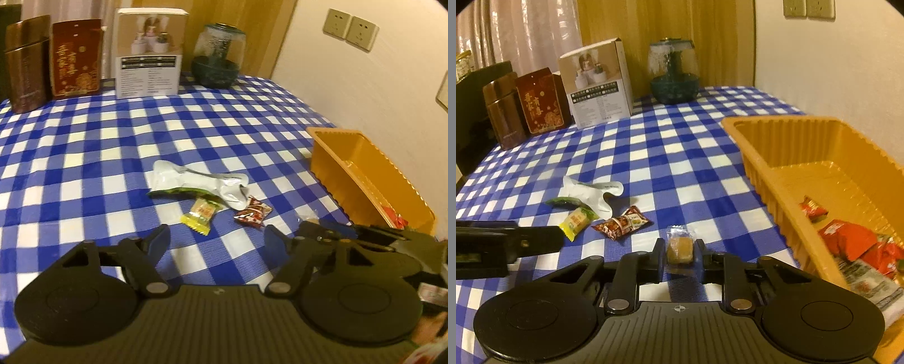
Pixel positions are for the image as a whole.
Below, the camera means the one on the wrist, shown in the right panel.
<question>need width of the red-brown candy at <621, 226>
Roughly is fine.</question>
<answer>0.02 m.</answer>
<question>What distance separates the crumpled white-and-green wrapper at <590, 193> from the orange tray at <764, 179>? Roughly is fine.</question>
<answer>0.18 m.</answer>
<question>what depth is the white carton at <596, 81> at
Roughly is fine.</question>
<answer>0.38 m.</answer>
